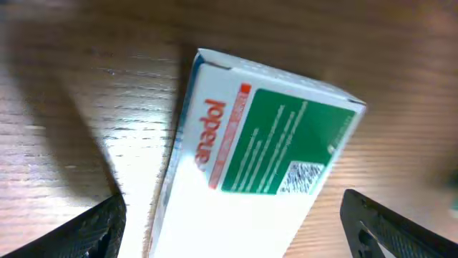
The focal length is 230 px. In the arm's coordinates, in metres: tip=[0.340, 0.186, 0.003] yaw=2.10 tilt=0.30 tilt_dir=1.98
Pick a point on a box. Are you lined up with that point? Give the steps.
Box: at (269, 120)
Spot straight below the gripper: (226, 213)
Offset right in the image ≈ 0.012 m
Offset up in the image ≈ 0.043 m
Image right, in the arm's axes = (cos(yaw), sin(yaw)) = (cos(2.10), sin(2.10)) = (-0.505, 0.863)
Image up, in the arm's axes = (-sin(yaw), cos(yaw)) = (-0.863, -0.505)
Move = offset right × image right + offset up × image up = 0.012 × (-0.505, 0.863) + 0.043 × (-0.863, -0.505) = (-0.043, -0.011) m
Goal = tip + move = (0.340, 0.186) + (-0.043, -0.011) = (0.297, 0.175) m
Length of the move = √((-0.043)² + (-0.011)²) = 0.044 m
Lined up (within 0.02 m)? 0.044 ≥ 0.02, so no
